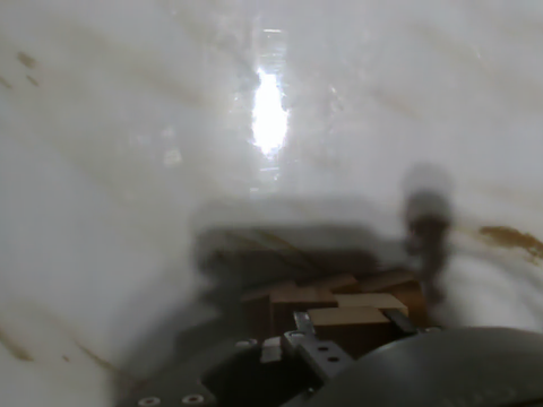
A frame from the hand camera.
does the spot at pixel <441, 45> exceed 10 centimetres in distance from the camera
Yes.
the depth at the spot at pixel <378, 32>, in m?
0.275
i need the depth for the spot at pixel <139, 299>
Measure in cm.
27.8
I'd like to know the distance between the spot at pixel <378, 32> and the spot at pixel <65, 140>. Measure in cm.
17.7
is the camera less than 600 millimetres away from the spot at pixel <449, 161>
Yes.
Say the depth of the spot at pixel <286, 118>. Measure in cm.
27.6
